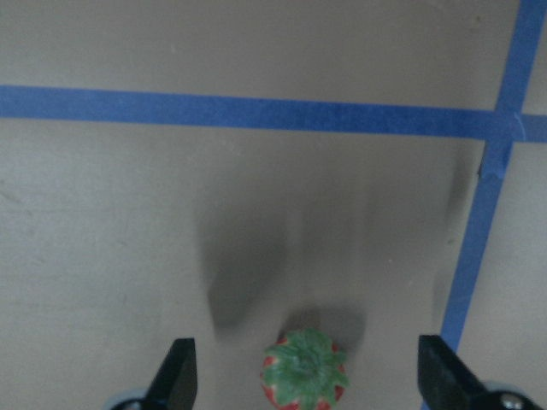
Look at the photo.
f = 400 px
How far the fingers are from the strawberry in centimetres?
Answer: 1.9 cm
